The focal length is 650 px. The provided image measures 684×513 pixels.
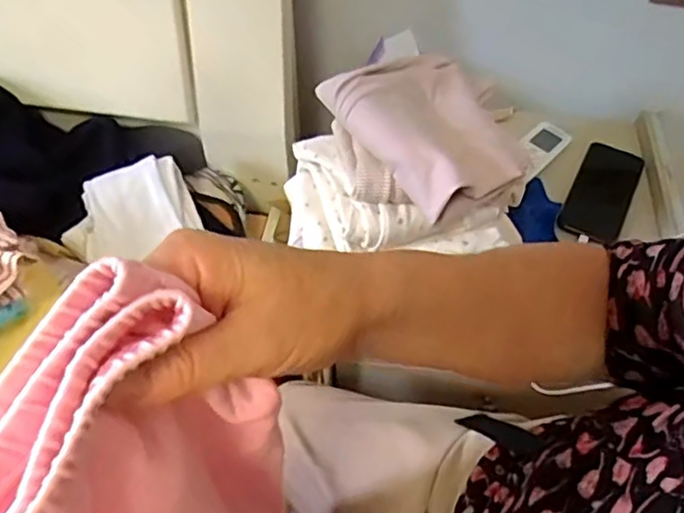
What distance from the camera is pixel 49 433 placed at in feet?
0.66

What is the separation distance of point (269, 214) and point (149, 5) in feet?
1.09

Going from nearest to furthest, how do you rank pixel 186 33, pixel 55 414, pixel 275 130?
pixel 55 414 → pixel 186 33 → pixel 275 130

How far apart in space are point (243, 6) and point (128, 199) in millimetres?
267

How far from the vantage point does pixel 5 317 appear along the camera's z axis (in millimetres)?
686

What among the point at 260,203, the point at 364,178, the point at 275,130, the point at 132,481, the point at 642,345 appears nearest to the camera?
the point at 132,481

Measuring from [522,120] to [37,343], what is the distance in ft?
2.69

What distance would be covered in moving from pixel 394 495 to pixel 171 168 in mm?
480

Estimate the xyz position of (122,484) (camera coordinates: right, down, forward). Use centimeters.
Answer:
(-7.4, 7.7, 23.8)

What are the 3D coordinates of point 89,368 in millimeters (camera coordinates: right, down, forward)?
(-77, 34, 212)

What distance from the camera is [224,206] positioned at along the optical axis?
900 mm

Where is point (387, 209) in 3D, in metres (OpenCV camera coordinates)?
(0.048, -0.049, 0.673)

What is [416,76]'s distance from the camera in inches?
26.36

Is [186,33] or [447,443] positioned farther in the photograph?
[186,33]

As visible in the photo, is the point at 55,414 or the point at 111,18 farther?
the point at 111,18

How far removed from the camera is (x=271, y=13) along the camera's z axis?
2.524ft

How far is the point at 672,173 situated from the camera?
3.185ft

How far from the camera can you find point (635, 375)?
0.38 meters

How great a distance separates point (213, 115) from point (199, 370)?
27.08 inches

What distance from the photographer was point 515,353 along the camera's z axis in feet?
1.20

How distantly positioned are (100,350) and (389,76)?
1.690ft

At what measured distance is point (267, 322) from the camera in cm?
25.1

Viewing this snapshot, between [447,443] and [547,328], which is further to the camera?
[447,443]
